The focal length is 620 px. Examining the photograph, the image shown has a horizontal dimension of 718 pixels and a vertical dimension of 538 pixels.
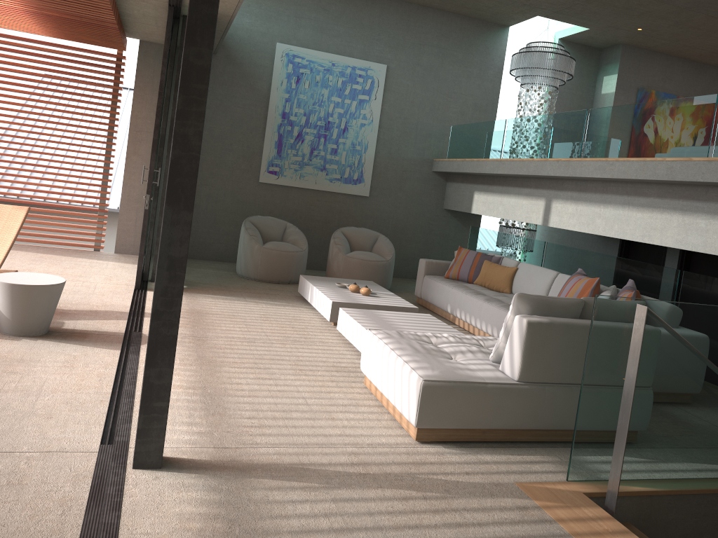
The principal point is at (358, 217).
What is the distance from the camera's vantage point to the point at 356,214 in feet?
31.7

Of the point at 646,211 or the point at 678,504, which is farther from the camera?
the point at 646,211

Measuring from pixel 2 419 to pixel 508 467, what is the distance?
2.57 meters

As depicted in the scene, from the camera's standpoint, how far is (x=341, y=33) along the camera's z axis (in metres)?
9.34

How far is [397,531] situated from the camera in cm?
250

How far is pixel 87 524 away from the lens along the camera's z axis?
7.40 ft

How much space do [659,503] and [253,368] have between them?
8.52 ft

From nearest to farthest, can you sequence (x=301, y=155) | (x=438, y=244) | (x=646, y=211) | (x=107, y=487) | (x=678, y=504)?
(x=107, y=487)
(x=678, y=504)
(x=646, y=211)
(x=301, y=155)
(x=438, y=244)

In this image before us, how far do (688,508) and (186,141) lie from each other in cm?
320

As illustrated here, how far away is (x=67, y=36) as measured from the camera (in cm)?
788

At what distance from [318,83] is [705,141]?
18.1ft

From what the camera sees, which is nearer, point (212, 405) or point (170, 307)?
point (170, 307)

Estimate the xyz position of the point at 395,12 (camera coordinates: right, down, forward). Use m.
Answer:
(0.57, -3.16, 9.56)

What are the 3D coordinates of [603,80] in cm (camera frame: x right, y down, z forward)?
(418, -233, 1060)

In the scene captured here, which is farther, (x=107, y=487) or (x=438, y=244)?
(x=438, y=244)

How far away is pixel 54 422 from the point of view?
3100mm

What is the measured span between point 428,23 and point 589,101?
3245 millimetres

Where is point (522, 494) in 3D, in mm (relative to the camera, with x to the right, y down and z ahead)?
(781, 1333, 2970)

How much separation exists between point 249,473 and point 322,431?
660mm

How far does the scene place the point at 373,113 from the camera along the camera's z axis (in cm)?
956

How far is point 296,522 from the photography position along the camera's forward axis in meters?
2.47

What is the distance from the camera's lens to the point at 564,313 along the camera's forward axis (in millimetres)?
3724

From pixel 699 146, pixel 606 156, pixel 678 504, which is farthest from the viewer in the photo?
pixel 606 156
